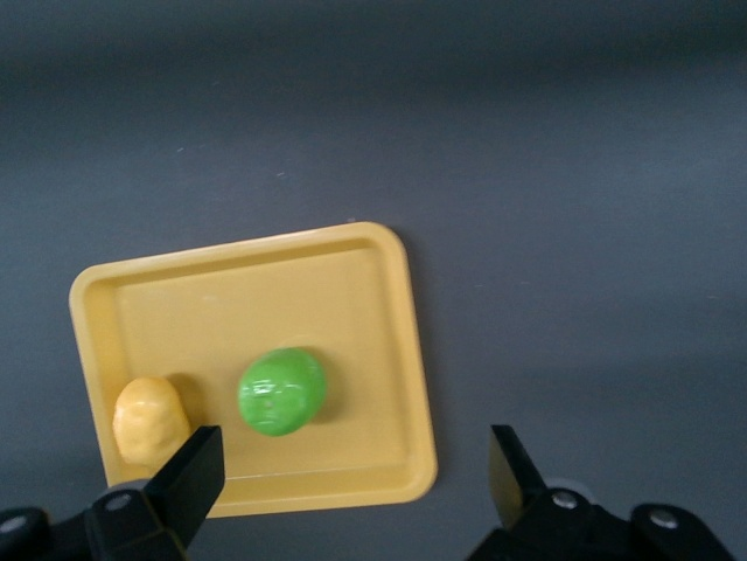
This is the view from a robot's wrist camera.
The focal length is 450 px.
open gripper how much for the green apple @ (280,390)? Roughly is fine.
I'd put it at 8 cm.
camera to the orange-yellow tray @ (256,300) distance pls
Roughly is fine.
44 cm or so.
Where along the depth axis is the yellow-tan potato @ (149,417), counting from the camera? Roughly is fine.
41 cm or so.
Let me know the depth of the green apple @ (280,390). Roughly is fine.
Close to 38 cm.
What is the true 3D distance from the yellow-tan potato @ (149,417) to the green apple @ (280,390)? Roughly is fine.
13 cm or so.
